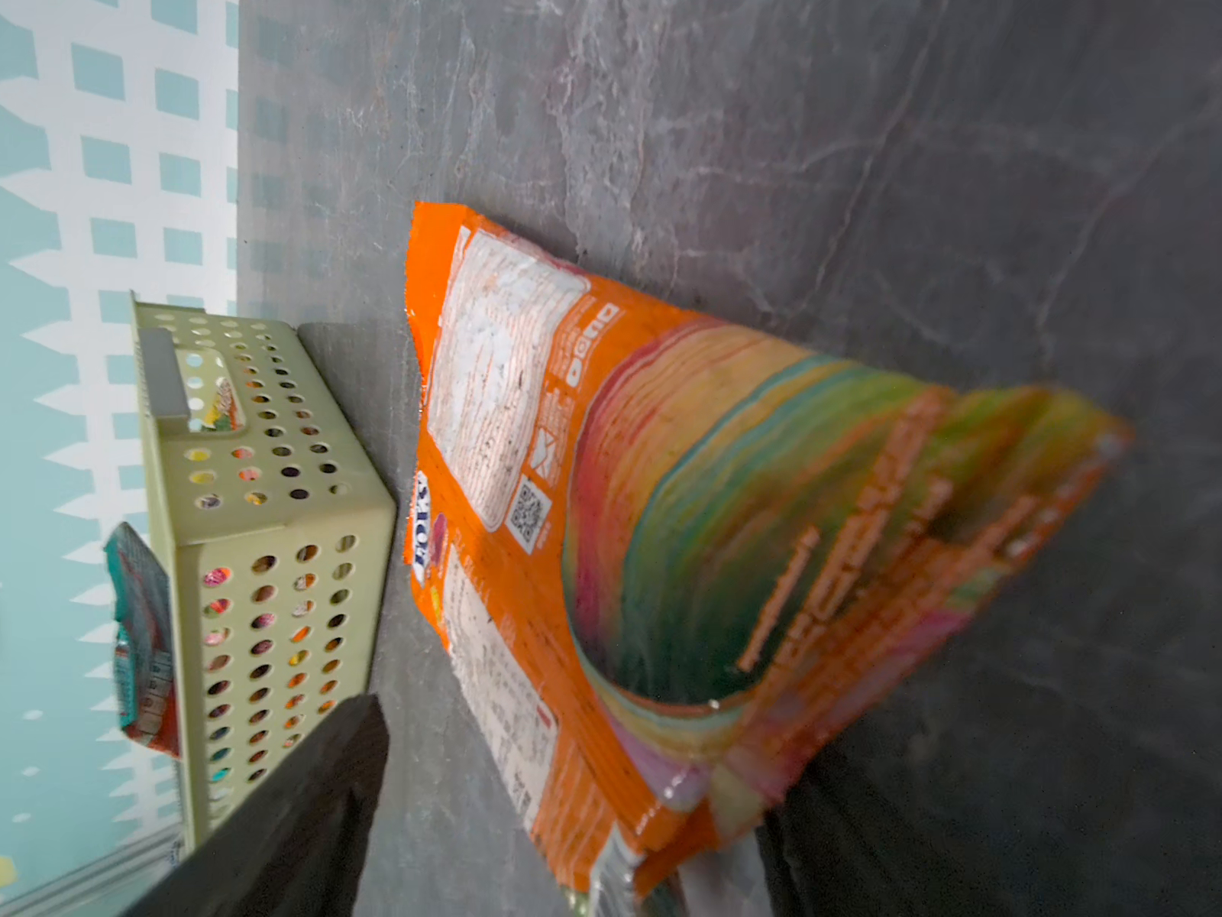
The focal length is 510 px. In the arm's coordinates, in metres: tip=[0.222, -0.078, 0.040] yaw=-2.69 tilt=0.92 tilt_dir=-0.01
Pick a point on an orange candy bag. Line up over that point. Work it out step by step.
Orange candy bag: at (713, 517)
Where the gripper would land: (566, 738)
Error right in the image: about 0.026 m
Error up in the image: about 0.043 m
Image right, in the arm's axes = (cos(yaw), sin(yaw)) = (cos(-2.69), sin(-2.69)) = (-0.900, -0.436)
Image up, in the arm's axes = (-sin(yaw), cos(yaw)) = (0.436, -0.900)
Move = error right * image right + error up * image up = 0.026 * (-0.900, -0.436) + 0.043 * (0.436, -0.900) = (-0.005, -0.050) m
New position = tip + move = (0.222, -0.078) + (-0.005, -0.050) = (0.217, -0.128) m
Length of the move = sqrt((-0.005)^2 + (-0.050)^2) = 0.050 m
Lined up before moving (within 0.02 m)? 0.050 >= 0.02, so no
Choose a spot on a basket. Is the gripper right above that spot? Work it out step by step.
Basket: at (270, 504)
Where the gripper would land: (566, 738)
Error right in the image: about -0.157 m
Error up in the image: about 0.017 m
Image right, in the arm's axes = (cos(yaw), sin(yaw)) = (cos(-2.69), sin(-2.69)) = (-0.900, -0.436)
Image up, in the arm's axes = (-sin(yaw), cos(yaw)) = (0.436, -0.900)
Move = error right * image right + error up * image up = -0.157 * (-0.900, -0.436) + 0.017 * (0.436, -0.900) = (0.149, 0.053) m
New position = tip + move = (0.222, -0.078) + (0.149, 0.053) = (0.371, -0.025) m
Length of the move = sqrt(0.149^2 + 0.053^2) = 0.158 m
Lined up (within 0.02 m)? 0.158 >= 0.02, so no
